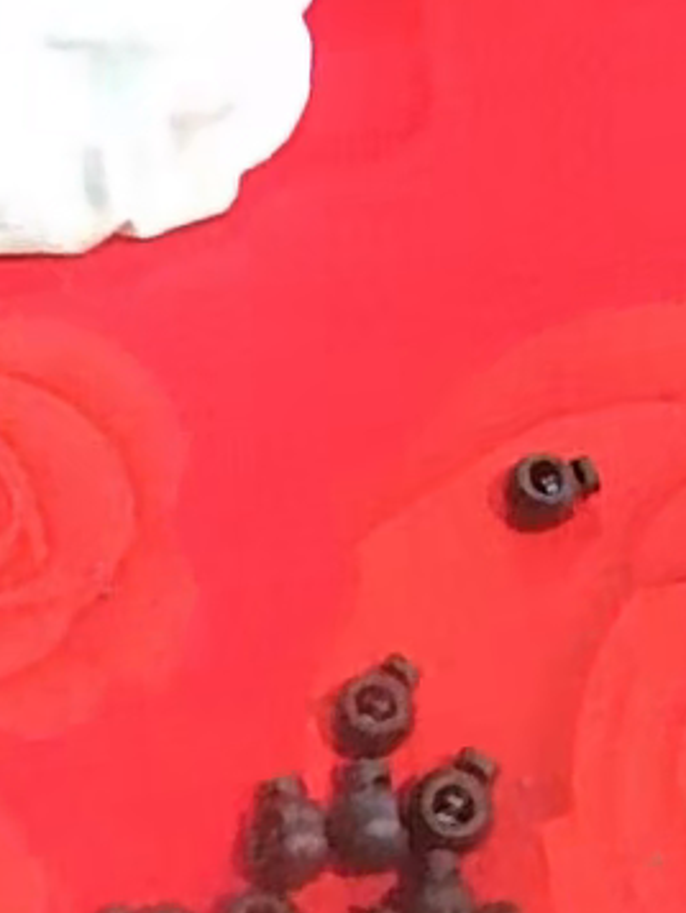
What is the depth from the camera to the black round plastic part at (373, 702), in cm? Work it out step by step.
Edge pixels: (387, 656), (387, 760)
Real size parallel to the image plane ≈ 2.0 cm
Apparent size = 760 - 656 = 104 px
Focal length ≈ 1420 px
Depth = focal length × real size / apparent size = 1420 × 2.0 / 104 = 27.3 cm
